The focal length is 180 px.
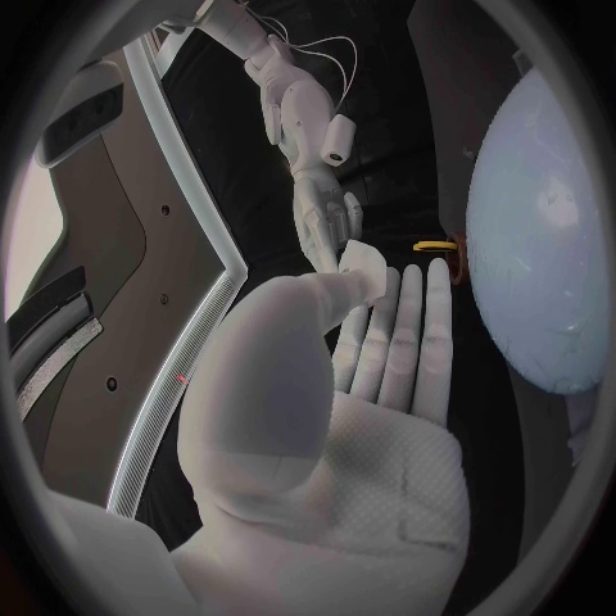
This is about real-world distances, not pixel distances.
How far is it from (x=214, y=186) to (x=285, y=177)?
670mm

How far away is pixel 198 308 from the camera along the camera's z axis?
3.860ft

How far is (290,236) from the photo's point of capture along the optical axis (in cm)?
127.6

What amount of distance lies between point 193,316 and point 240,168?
0.944 meters

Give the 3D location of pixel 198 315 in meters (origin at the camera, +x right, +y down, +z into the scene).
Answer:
(-0.852, 0.036, 1.164)

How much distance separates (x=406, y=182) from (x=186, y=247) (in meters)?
1.508

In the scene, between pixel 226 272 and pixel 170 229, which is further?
pixel 226 272

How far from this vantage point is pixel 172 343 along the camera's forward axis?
3.255 feet

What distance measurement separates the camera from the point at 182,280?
1.077m

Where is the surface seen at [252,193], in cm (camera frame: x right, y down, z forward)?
(-43.6, -69.4, 115.1)

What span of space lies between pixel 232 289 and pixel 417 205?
1473 millimetres

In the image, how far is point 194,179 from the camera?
1099mm

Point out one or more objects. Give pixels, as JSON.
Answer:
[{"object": "mask", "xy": [375, 262]}, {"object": "balloon", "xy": [546, 257]}]

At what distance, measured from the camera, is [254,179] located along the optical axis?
3.531 ft

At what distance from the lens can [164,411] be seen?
85.2 cm

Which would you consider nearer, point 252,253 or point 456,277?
point 456,277

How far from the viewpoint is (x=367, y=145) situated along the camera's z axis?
73.8 cm

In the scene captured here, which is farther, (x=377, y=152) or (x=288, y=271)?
(x=288, y=271)
